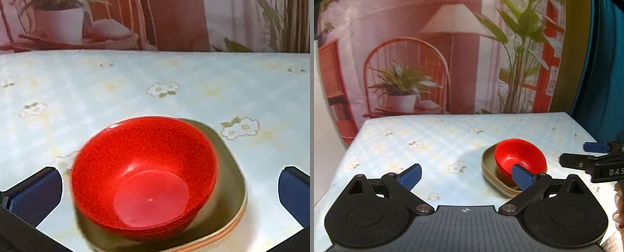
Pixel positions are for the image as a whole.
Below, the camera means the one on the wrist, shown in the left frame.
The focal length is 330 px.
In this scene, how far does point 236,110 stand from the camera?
1.361 feet

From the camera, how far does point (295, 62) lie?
1.558ft

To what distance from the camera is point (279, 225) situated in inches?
11.09

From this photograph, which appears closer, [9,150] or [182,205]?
[182,205]

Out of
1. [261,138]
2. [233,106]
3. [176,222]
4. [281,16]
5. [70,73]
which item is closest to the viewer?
[176,222]

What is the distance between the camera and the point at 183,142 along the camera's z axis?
0.299 m

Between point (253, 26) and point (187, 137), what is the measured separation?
1.175 ft

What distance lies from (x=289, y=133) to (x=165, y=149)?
15.4 centimetres

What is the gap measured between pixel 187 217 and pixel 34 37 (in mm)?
691

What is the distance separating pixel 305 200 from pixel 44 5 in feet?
2.380

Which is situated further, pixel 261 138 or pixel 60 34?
pixel 60 34

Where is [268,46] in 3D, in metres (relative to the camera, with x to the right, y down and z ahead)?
(0.208, -0.143, 0.577)

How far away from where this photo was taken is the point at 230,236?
286 millimetres

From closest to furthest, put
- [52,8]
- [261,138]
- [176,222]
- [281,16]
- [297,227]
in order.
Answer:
[176,222] → [297,227] → [261,138] → [281,16] → [52,8]

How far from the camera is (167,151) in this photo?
314 mm

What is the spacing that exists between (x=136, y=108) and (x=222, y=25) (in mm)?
254

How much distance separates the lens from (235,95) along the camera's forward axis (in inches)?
17.20

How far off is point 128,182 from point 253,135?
156mm

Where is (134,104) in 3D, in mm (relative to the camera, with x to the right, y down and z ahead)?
(-29, -30, 466)

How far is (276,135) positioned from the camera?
1.204 feet

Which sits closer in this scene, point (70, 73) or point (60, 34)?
point (70, 73)

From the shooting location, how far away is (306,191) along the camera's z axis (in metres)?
0.107

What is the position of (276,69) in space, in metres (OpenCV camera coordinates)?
(0.179, -0.081, 0.466)
